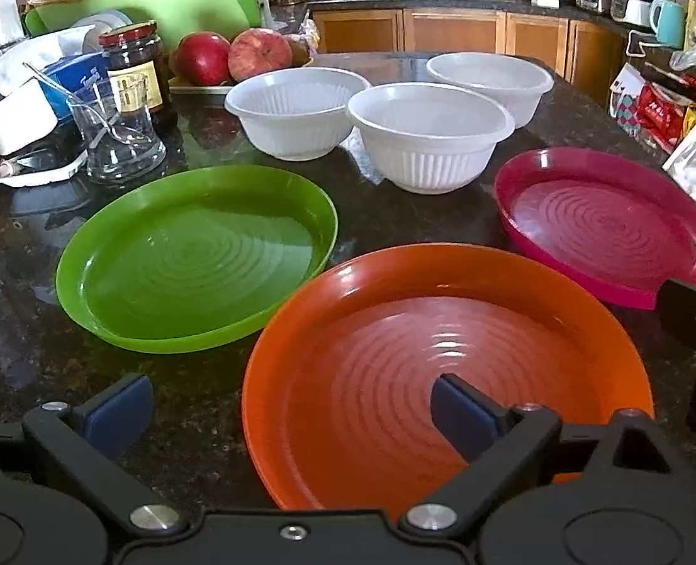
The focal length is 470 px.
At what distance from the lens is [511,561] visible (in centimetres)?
5.1

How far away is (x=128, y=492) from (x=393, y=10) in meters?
2.599

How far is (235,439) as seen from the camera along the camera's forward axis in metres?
0.195

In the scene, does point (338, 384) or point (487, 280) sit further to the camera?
point (487, 280)

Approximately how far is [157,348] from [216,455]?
6.4 centimetres

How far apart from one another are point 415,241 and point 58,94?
0.369 meters

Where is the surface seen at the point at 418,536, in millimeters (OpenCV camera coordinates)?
(11, 35, 58)

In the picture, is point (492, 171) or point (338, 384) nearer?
point (338, 384)

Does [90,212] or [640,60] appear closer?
[90,212]

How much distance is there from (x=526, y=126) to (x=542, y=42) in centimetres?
235.4

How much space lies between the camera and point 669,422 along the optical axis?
18.6cm

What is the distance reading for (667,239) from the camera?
11.55 inches

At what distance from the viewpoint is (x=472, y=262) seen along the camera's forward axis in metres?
0.256

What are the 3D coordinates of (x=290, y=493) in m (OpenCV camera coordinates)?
(-0.020, 0.079, 0.163)

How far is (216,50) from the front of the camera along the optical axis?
0.521 metres

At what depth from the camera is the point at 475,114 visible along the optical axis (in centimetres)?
35.6

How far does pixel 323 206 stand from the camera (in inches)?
11.90

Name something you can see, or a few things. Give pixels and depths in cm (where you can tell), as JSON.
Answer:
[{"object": "orange plate", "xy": [385, 384], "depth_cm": 21.4}, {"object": "dark jar", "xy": [134, 61], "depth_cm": 40.0}, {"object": "green plate", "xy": [197, 257], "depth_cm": 29.4}, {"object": "glass jug", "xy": [115, 137]}, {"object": "magenta plate", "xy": [606, 225], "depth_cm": 30.6}]
